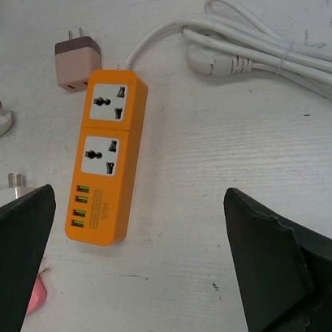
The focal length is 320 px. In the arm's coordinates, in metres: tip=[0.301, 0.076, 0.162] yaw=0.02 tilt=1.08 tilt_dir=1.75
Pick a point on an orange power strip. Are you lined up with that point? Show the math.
Orange power strip: pixel (107, 164)
Going straight down, the gripper lands at: (192, 204)
Offset right in the image ≈ -0.070 m
Offset up in the image ≈ 0.034 m
Image right, in the arm's axes = (cos(yaw), sin(yaw)) = (cos(0.02), sin(0.02)) = (1.000, 0.020)
Image up, in the arm's axes = (-sin(yaw), cos(yaw)) = (-0.020, 1.000)
Move = offset right · image right + offset up · image up = -0.070 · (1.000, 0.020) + 0.034 · (-0.020, 1.000) = (-0.071, 0.033) m
Goal = tip + move = (0.301, 0.076) + (-0.071, 0.033) = (0.230, 0.109) m
Length of the move = √((-0.071)² + 0.033²) = 0.078 m
Lined up (within 0.02 m)? 0.078 ≥ 0.02, so no
